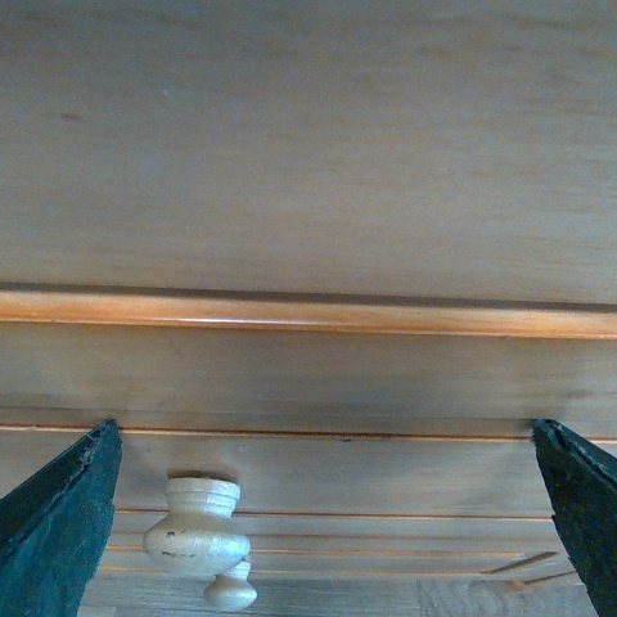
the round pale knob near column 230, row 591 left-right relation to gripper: left
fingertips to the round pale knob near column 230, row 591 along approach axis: 6.5 cm
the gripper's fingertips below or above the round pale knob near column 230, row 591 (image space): above
